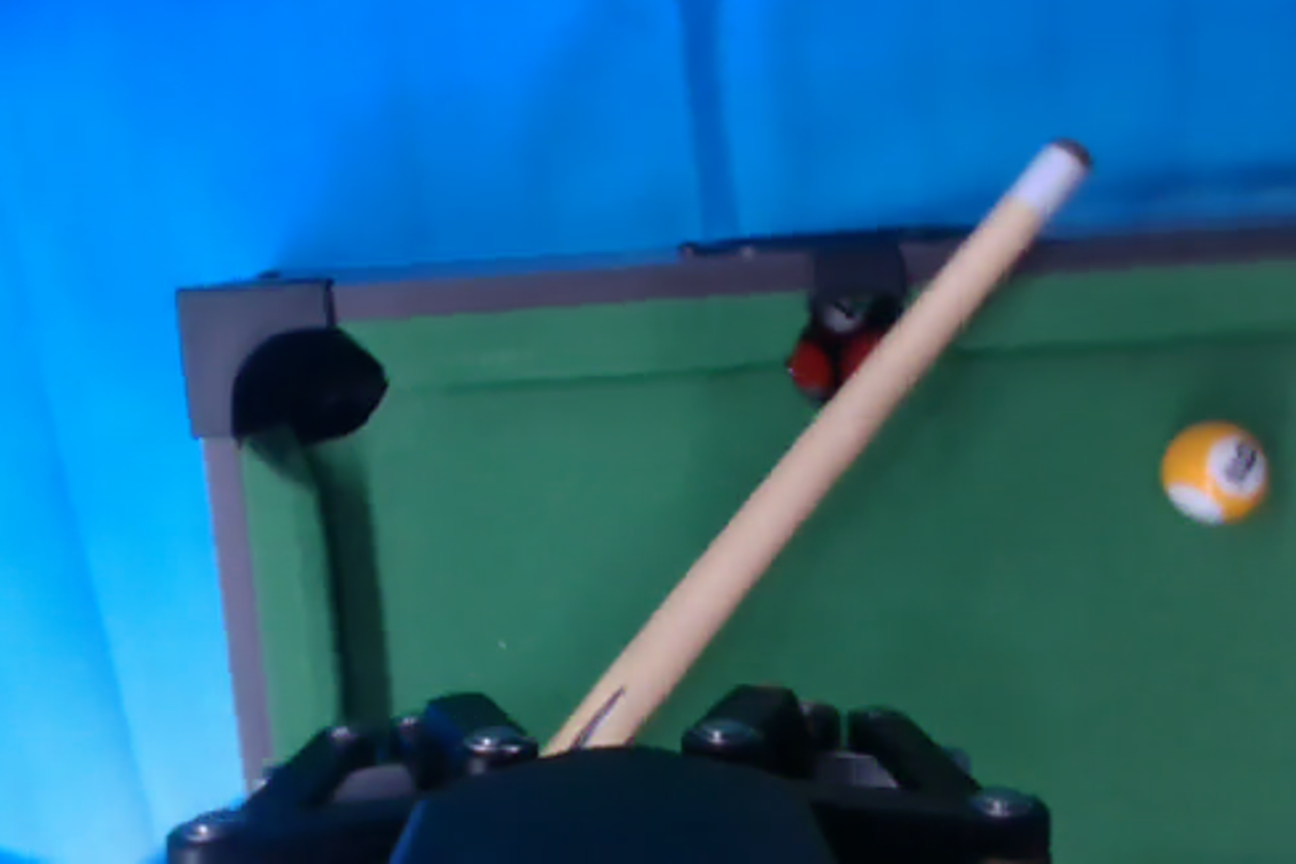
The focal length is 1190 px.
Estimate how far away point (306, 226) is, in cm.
37.1
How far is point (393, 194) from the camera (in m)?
0.369
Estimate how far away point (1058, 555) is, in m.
0.332
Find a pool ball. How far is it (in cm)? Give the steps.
Location: (1215, 470)
Edge pixels: (1215, 422), (1215, 523)
Apparent span = 523 - 422 = 101 px
True span ≈ 2.6 cm
Depth = focal length × true span / apparent span = 1190 × 2.6 / 101 = 30.6 cm
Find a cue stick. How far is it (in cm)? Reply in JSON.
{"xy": [891, 361], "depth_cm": 29.3}
